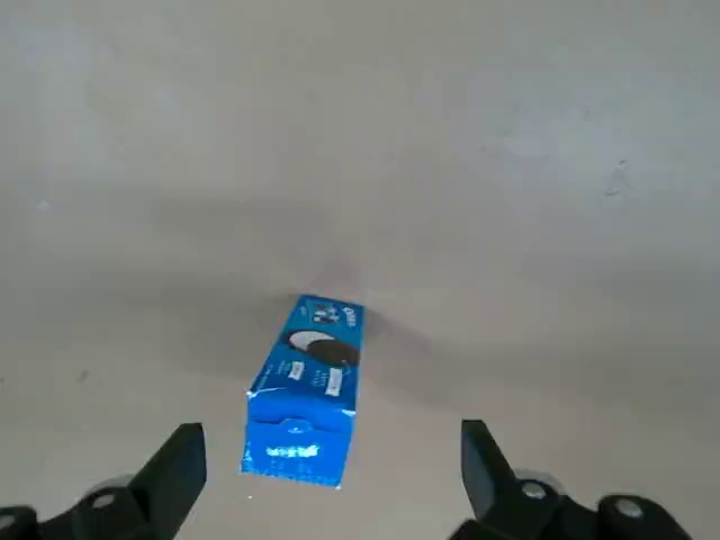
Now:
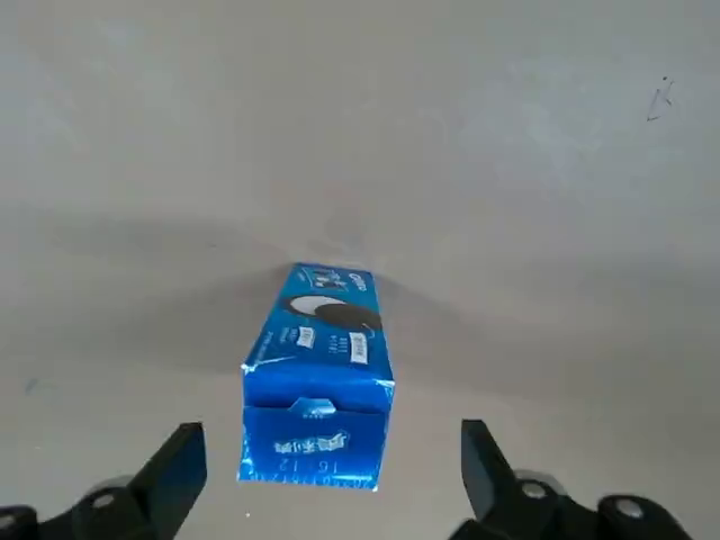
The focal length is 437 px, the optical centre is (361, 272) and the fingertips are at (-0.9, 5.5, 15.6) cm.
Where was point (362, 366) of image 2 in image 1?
[334, 398]
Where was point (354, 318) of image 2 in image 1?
[337, 355]
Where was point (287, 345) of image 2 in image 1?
[281, 377]
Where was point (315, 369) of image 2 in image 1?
[299, 398]
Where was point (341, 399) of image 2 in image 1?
[316, 421]
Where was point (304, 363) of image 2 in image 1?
[292, 393]
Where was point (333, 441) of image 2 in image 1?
[309, 450]
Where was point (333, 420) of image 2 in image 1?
[310, 435]
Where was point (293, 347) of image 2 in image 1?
[285, 379]
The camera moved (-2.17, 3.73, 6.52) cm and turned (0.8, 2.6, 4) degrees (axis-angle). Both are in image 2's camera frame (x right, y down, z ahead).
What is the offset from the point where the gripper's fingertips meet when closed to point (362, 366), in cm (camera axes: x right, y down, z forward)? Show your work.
Same point in image 1: (334, 398)
Lens distortion: small
Without the rotation = (334, 398) rotated by (-0.8, -2.6, -4) degrees = (323, 407)
Parallax in y = 407 - 366 = 41 px
Pixels from centre = 407 - 272 = 135 px
Depth = (focal length * move down - pixels from centre * move ahead) / parallax = (437 * 3.73 - 135 * 6.52) / 41 = (1630.01 - 880.2) / 41 = 749.81 / 41 = 18.3 cm
Right of the camera = (x - centre x) * depth / focal length = (362 - 361) * 18.3 / 437 = 0.0 cm
Down from the camera = (y - centre y) * depth / focal length = (366 - 272) * 18.3 / 437 = 3.9 cm
From the fingertips = (right, down, depth) - fingertips = (0.0, 3.9, 18.3) - (-0.9, 5.5, 15.6) = (0.9, -1.6, 2.7) cm
Would closing now pinch that exact spot? no
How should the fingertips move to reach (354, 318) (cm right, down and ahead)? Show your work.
Same point in image 1: (337, 355)
Lens distortion: small
Without the rotation = (337, 355) rotated by (-0.8, -2.6, -4) degrees = (323, 364)
Parallax in y = 364 - 318 = 46 px
Pixels from centre = 364 - 272 = 92 px
Depth = (focal length * move down - pixels from centre * move ahead) / parallax = (437 * 3.73 - 92 * 6.52) / 46 = (1630.01 - 599.84) / 46 = 1030.17 / 46 = 22.4 cm
Right of the camera = (x - centre x) * depth / focal length = (354 - 361) * 22.4 / 437 = -0.4 cm
Down from the camera = (y - centre y) * depth / focal length = (318 - 272) * 22.4 / 437 = 2.4 cm
From the fingertips = (right, down, depth) - fingertips = (-0.4, 2.4, 22.4) - (-0.9, 5.5, 15.6) = (0.5, -3.1, 6.8) cm
Would closing now pinch that exact spot? no
